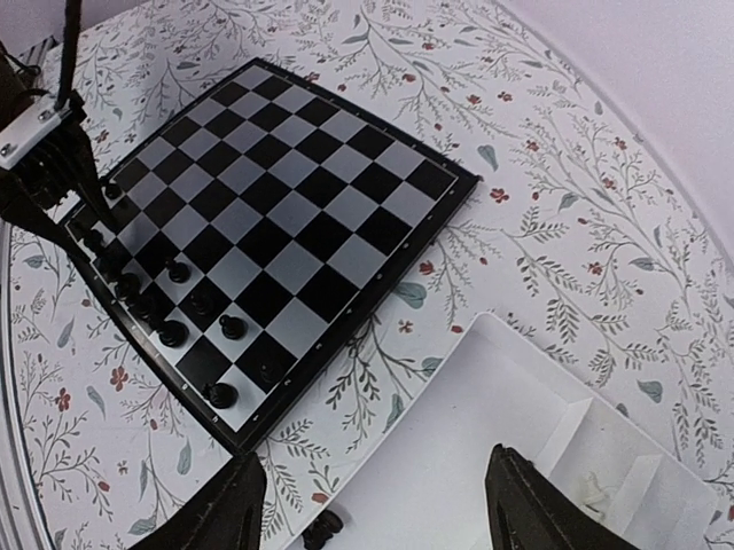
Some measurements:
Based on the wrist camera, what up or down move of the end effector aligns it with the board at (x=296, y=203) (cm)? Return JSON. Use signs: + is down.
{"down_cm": -0.9}
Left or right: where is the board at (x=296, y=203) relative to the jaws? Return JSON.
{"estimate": "left"}
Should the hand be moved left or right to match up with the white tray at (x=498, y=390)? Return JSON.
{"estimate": "right"}
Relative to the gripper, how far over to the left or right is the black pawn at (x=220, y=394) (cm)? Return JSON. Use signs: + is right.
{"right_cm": -9.6}
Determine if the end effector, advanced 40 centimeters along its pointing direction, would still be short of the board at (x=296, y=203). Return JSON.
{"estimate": false}
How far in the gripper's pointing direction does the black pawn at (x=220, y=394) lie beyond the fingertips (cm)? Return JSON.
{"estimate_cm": 11.5}
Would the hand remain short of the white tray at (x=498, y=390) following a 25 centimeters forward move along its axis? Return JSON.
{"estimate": false}
